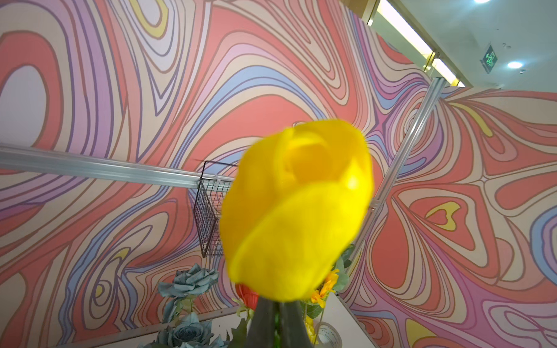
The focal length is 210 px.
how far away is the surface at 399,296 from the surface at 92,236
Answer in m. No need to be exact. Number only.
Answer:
1.02
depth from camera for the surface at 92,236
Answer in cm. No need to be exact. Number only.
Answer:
45
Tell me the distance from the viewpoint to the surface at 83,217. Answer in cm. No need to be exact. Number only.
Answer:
43
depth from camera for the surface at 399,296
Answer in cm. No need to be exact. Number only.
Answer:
82
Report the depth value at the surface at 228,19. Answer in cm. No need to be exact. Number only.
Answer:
43
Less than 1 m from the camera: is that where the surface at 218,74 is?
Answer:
Yes
